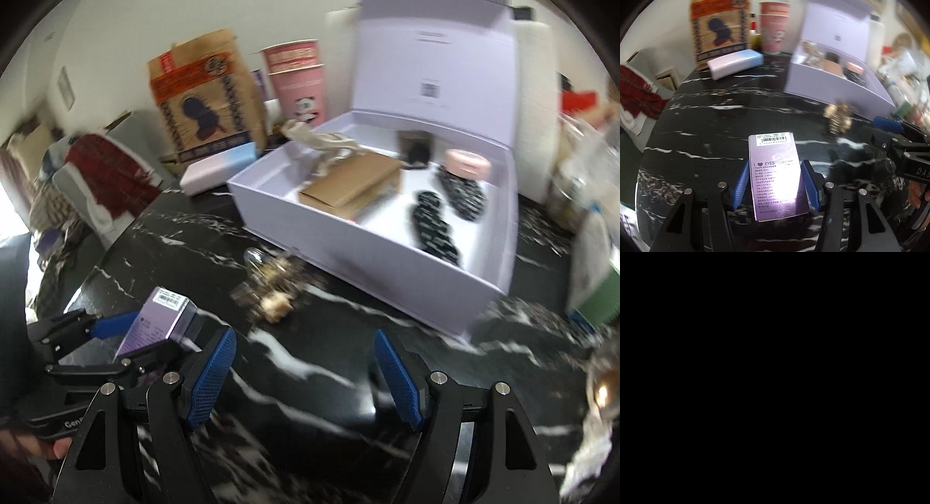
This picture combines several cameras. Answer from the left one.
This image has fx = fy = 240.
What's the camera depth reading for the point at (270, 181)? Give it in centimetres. Approx. 23.6 cm.
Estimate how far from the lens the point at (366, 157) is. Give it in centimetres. Approx. 21.5 cm.
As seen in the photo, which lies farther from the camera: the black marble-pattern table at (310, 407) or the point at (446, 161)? The point at (446, 161).
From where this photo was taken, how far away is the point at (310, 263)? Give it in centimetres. Approx. 19.5 cm.
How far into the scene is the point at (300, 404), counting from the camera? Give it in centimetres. Approx. 12.6 cm.
